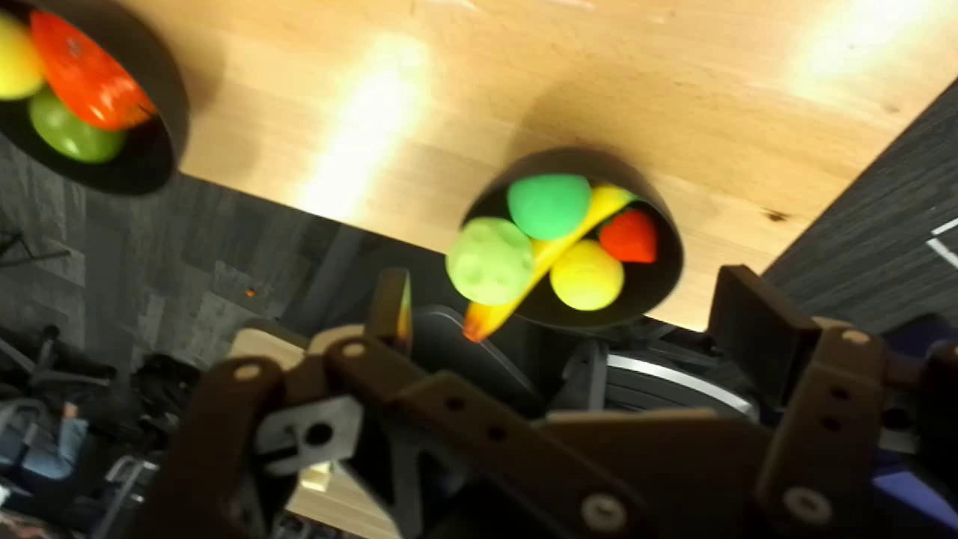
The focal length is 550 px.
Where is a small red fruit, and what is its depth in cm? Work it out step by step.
Location: (630, 236)
Edge pixels: (598, 236), (656, 236)
Size in the image = 656 - 598 = 58 px
Actual size: about 4.5 cm
Distance = focal length * actual size / size in the image = 550 * 4.5 / 58 = 42.7 cm
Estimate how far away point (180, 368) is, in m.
2.435
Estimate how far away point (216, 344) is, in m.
2.225
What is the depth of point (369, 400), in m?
0.102
